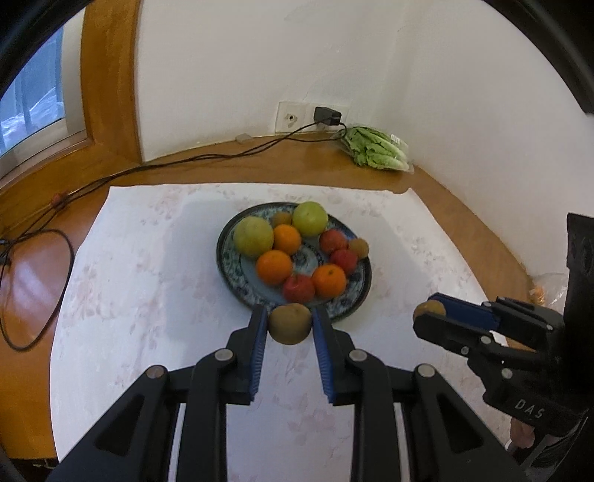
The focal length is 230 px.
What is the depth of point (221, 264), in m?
0.219
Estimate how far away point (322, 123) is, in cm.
53.6
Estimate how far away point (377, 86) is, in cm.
58.9
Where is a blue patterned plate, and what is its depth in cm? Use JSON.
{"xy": [356, 297], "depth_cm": 22.7}
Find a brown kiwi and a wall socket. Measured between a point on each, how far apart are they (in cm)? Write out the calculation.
Brown kiwi: pixel (290, 323), depth ≈ 11.1 cm
Wall socket: pixel (293, 117), depth ≈ 51.9 cm
Difference across the image ≈ 38.6 cm
Depth difference = 51.9 - 11.1 = 40.8 cm
Straight-line distance = √(difference across the image² + depth difference²) = √(38.6² + 40.8²) = 56.2 cm
